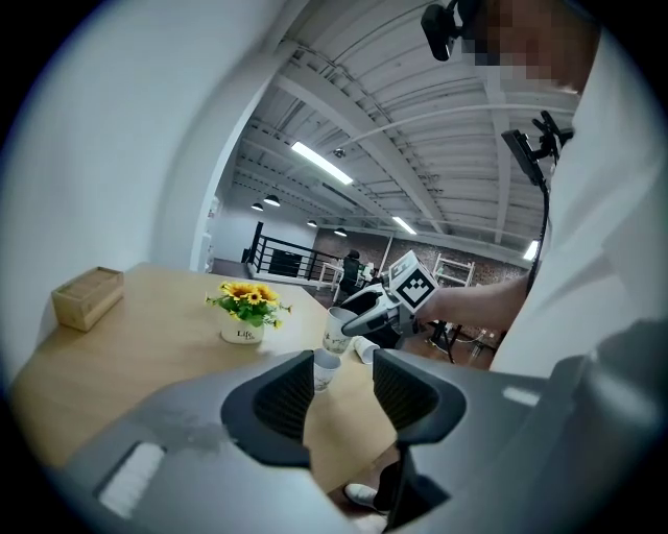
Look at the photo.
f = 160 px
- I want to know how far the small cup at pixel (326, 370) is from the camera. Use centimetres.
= 29
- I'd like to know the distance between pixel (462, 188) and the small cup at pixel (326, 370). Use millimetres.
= 3377
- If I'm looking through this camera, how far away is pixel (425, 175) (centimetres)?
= 234
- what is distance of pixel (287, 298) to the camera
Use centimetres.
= 81
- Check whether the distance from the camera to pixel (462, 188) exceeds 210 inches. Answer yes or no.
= no
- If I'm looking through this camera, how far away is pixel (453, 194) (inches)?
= 98
